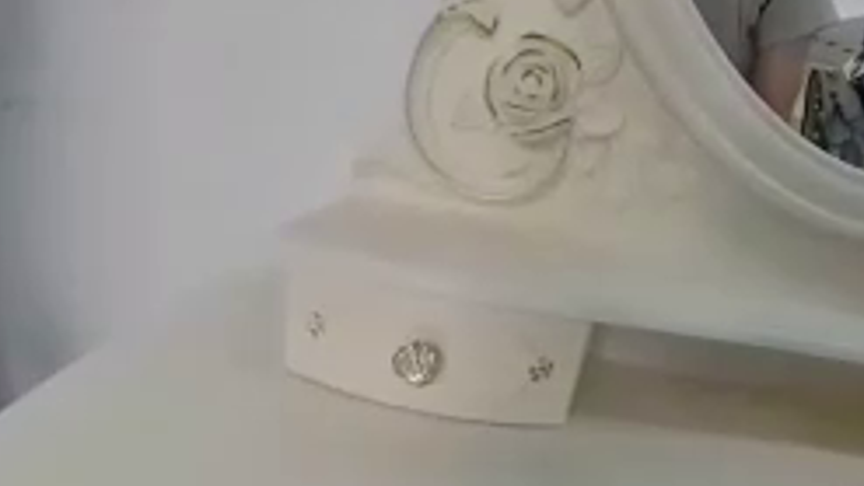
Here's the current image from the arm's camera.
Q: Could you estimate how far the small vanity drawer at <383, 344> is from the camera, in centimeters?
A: Somewhere near 27.7 cm.
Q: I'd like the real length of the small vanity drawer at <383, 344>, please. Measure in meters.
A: About 0.166 m, I think.
